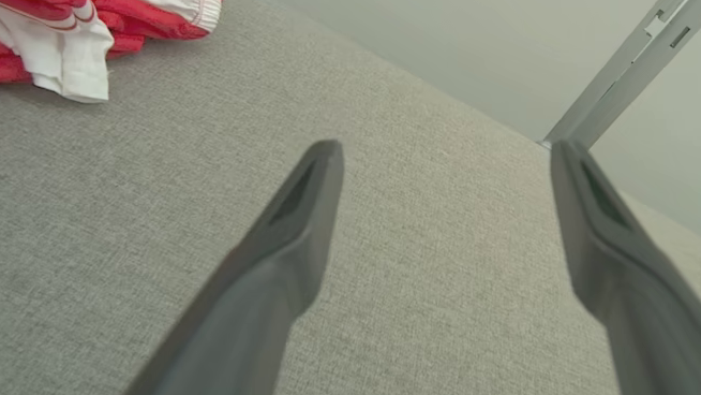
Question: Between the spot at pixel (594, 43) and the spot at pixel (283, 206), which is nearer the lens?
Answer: The spot at pixel (283, 206), it seems.

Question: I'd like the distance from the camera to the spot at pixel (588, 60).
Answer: Depth: 703 mm.

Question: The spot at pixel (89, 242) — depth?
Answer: 240 mm from the camera.

